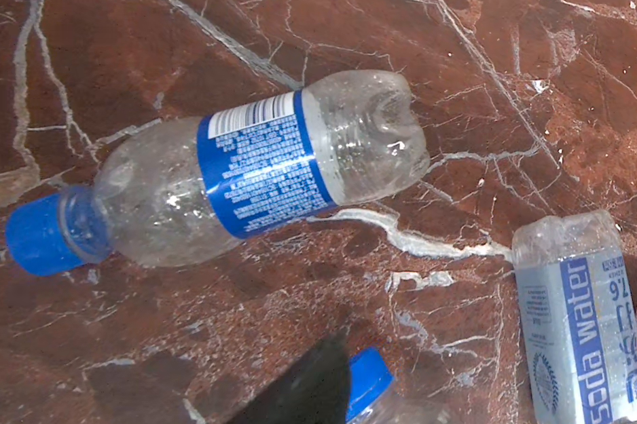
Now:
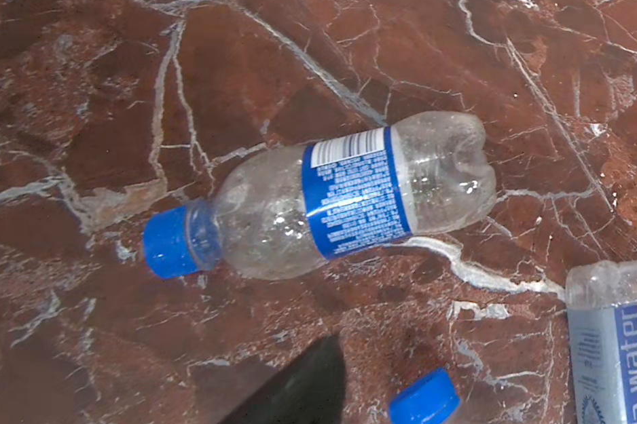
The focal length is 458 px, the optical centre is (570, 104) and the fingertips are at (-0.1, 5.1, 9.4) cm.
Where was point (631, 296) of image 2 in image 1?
[577, 249]
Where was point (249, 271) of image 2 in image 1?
[148, 259]
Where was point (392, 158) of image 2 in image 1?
[304, 123]
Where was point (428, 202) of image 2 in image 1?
[349, 169]
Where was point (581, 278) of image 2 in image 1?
[527, 236]
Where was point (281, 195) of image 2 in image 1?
[174, 171]
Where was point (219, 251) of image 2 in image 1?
[108, 240]
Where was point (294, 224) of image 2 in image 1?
[197, 203]
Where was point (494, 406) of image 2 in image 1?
[442, 374]
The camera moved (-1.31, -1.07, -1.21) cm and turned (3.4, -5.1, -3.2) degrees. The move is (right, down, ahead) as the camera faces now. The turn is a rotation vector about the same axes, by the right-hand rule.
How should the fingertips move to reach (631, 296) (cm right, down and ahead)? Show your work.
Match in image 1: (577, 249)
Lens distortion: small
With the camera's turn undone = (577, 249) rotated by (-3.4, 5.1, 3.2) degrees = (609, 282)
Parallax in x = 609 - 631 = -22 px
Pixels from centre = 609 - 570 = 39 px
Depth = (focal length × move right - pixels from centre × move ahead) / parallax = (458 × (-1.31) - 39 × (-1.21)) / (-22) = (-599.98 - (-47.19)) / (-22) = -552.79 / (-22) = 25.1 cm
Right of the camera ≈ 3.4 cm
Down from the camera ≈ 9.9 cm
From the fingertips = (right, down, depth) - fingertips = (3.4, 9.9, 25.1) - (-0.1, 5.1, 9.4) = (3.5, 4.8, 15.7) cm
Between the fingers? no
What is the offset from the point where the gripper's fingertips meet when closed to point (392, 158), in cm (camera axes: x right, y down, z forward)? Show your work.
Match in image 1: (304, 123)
Lens distortion: small
With the camera's turn undone = (304, 123) rotated by (-3.4, 5.1, 3.2) degrees = (354, 136)
Parallax in x = 354 - 392 = -38 px
Pixels from centre = 354 - 570 = -216 px
Depth = (focal length × move right - pixels from centre × move ahead) / parallax = (458 × (-1.31) - (-216) × (-1.21)) / (-38) = (-599.98 - 261.36) / (-38) = -861.34 / (-38) = 22.7 cm
Right of the camera ≈ -8.8 cm
Down from the camera ≈ 2.5 cm
From the fingertips = (right, down, depth) - fingertips = (-8.8, 2.5, 22.7) - (-0.1, 5.1, 9.4) = (-8.7, -2.6, 13.3) cm
Between the fingers? no
